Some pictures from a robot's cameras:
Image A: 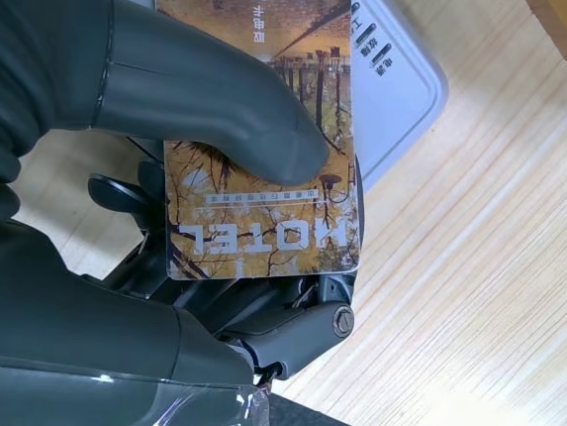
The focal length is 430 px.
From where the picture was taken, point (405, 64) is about 7.0 inches away.
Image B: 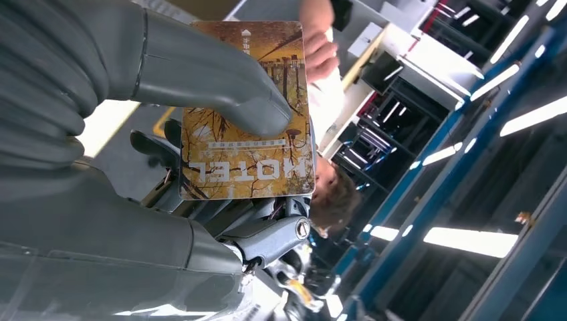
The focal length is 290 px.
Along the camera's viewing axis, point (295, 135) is 5.0 inches out.
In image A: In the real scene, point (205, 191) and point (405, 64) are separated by 4.2 inches, point to point.
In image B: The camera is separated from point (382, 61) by 115.1 inches.
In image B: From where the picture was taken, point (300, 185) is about 4.9 inches away.
